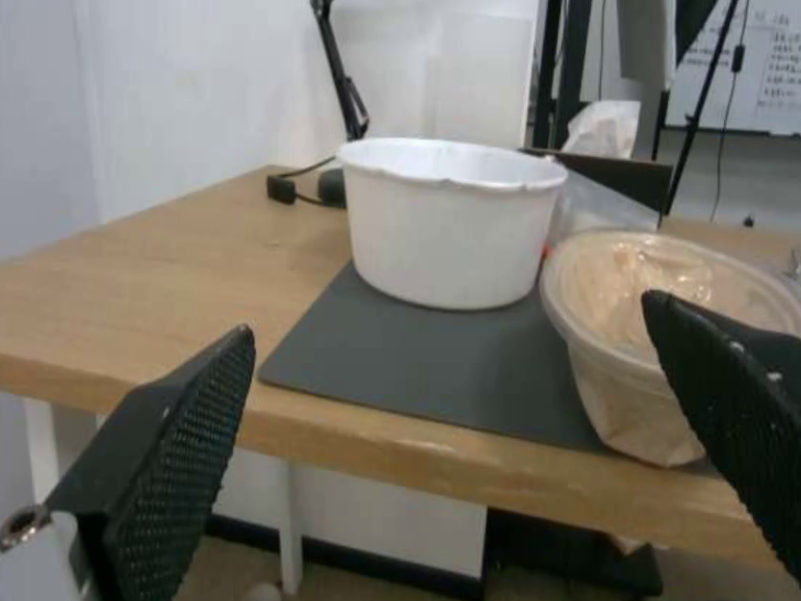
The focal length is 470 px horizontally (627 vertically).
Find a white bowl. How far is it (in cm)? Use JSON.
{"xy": [450, 219], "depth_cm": 38.6}
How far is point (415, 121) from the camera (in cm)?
86.9
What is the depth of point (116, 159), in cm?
101.6
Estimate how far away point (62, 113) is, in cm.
93.2
